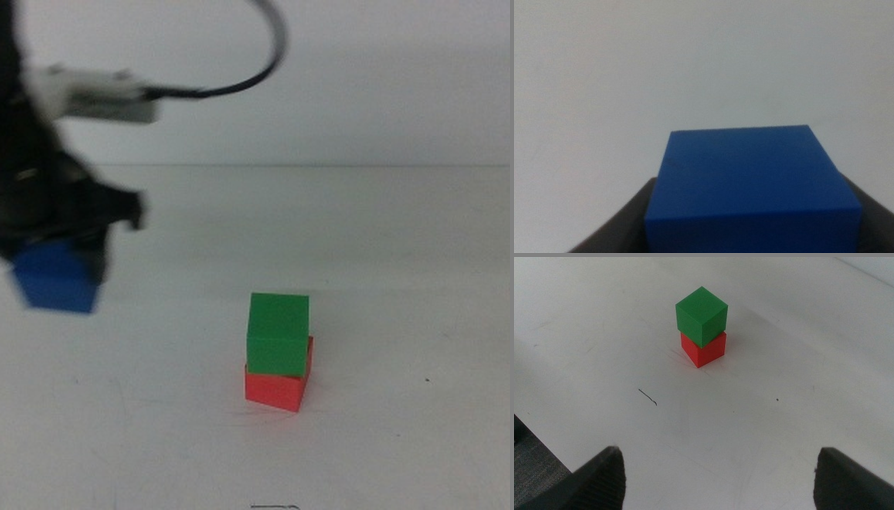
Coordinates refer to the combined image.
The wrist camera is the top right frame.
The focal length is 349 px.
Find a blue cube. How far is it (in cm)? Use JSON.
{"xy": [750, 184], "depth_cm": 11.6}
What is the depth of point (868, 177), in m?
0.28
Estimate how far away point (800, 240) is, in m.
0.10
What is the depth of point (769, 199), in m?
0.11
